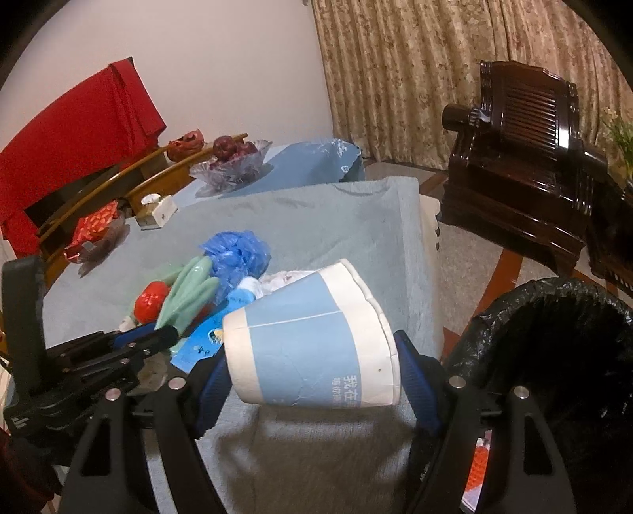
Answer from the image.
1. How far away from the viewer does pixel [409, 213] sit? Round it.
I'd estimate 0.29 m.
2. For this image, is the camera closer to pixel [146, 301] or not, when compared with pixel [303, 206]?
yes
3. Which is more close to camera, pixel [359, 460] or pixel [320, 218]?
Closer: pixel [359, 460]
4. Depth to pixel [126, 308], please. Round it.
It's roughly 0.32 m from the lens.
